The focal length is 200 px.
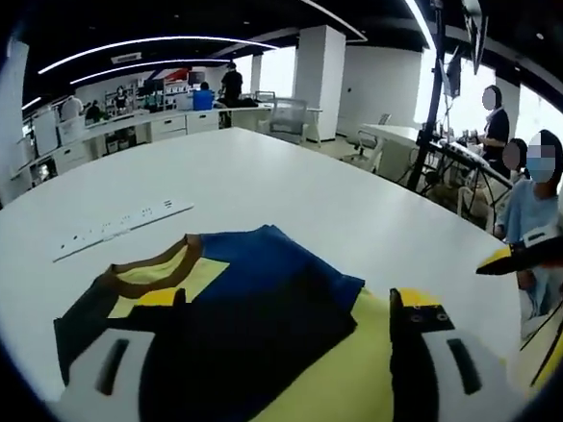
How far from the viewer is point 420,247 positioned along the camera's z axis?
265 millimetres

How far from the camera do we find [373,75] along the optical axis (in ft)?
12.029

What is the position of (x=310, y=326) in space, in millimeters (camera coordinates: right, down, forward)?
(25, 104, 160)

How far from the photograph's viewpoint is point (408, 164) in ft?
7.552

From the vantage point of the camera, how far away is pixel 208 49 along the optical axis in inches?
189.64

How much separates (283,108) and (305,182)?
97.90 inches

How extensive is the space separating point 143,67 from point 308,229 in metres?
7.342

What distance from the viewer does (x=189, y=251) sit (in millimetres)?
226

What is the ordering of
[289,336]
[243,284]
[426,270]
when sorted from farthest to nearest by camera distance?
[426,270] > [243,284] > [289,336]

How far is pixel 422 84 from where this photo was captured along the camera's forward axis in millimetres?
2977

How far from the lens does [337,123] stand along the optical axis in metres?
4.770

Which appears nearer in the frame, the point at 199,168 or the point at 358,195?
the point at 358,195

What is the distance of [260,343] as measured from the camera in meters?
0.144

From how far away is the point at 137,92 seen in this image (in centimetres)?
378.7

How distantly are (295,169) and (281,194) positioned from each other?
143 mm

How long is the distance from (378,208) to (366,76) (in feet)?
16.685

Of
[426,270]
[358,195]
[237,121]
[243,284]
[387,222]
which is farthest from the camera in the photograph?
[237,121]

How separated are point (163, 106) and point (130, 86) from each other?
1.480m

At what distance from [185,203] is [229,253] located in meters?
0.157

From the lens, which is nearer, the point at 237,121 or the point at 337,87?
the point at 237,121

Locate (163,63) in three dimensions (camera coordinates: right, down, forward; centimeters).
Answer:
(-386.6, -469.9, 440.1)

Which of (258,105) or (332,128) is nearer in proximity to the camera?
(258,105)

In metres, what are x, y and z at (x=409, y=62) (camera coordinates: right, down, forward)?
(2.857, -3.323, 2.919)
